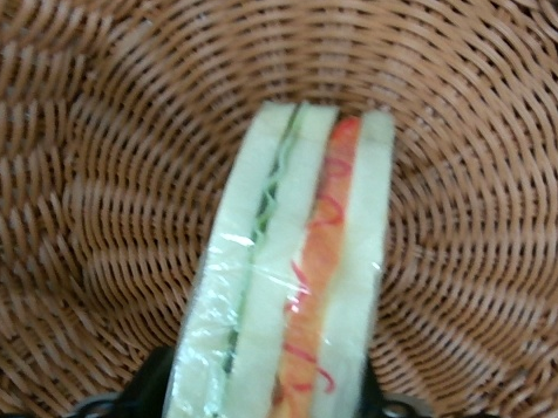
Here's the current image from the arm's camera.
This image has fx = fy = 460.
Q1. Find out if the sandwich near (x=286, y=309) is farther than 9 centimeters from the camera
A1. Yes

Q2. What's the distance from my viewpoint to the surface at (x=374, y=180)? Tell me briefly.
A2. 14.0 centimeters or so.

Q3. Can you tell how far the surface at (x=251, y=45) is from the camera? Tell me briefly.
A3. Its depth is about 16.8 centimeters.

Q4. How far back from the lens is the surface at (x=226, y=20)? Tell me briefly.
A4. That's 16.5 centimeters.

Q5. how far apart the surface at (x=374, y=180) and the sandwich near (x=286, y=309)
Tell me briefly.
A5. ~4.8 centimeters

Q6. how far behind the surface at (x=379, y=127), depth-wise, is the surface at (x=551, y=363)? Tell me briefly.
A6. Roughly 3.7 centimeters farther from the camera.

